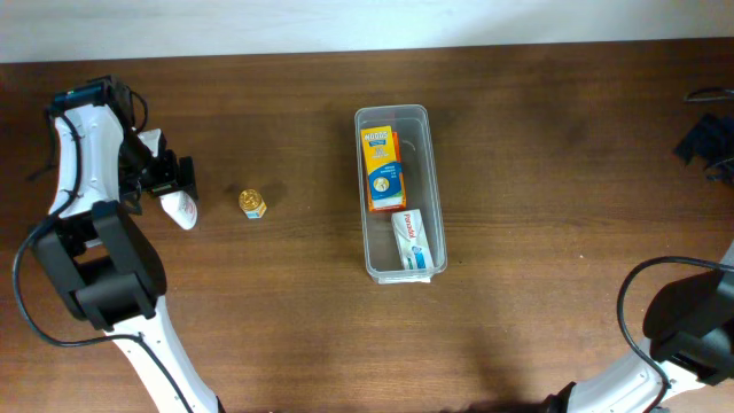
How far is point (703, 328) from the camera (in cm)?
47.4
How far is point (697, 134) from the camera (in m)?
0.703
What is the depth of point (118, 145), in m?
0.662
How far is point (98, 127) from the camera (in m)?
0.627
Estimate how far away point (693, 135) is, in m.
0.705
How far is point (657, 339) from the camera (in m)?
0.509
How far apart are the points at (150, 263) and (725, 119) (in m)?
0.733
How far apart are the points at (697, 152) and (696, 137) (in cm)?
3.6
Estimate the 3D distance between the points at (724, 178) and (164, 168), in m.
0.796
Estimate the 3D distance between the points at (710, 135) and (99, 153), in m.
0.758
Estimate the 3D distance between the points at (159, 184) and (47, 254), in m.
0.299
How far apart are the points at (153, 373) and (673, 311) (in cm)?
56.3
